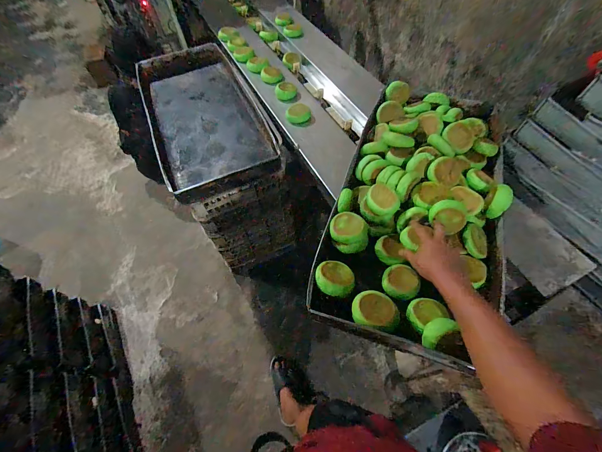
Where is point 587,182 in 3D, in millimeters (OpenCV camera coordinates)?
(673, -103, 657)

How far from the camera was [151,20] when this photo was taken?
1.814 meters

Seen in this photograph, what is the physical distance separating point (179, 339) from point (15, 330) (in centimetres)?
65.3

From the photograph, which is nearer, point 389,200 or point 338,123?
point 389,200

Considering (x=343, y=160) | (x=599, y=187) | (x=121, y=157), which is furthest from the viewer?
(x=121, y=157)

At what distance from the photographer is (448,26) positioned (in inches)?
53.31

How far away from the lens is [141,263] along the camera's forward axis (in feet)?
5.653

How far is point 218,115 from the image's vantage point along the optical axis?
109.0cm

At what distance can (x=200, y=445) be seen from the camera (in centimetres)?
122.5

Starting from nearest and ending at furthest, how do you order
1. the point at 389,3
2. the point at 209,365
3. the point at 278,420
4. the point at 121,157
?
the point at 278,420
the point at 209,365
the point at 389,3
the point at 121,157

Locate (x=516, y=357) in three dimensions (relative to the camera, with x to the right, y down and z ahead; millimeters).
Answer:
(291, 177, 378)

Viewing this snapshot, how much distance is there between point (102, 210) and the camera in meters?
1.911

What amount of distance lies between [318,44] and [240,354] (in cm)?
156.0

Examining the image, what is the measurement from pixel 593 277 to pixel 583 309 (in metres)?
0.218

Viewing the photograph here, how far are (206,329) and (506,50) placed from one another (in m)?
1.918

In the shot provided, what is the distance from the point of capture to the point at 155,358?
4.642 feet

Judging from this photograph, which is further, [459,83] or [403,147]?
[459,83]

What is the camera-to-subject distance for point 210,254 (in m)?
1.671

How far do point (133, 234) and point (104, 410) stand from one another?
1007 mm

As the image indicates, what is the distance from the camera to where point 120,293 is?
1.611 m

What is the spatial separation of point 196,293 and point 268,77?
1173 millimetres

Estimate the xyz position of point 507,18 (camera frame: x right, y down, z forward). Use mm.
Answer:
(844, -846, 1140)

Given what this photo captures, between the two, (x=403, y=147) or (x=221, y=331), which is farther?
(x=221, y=331)
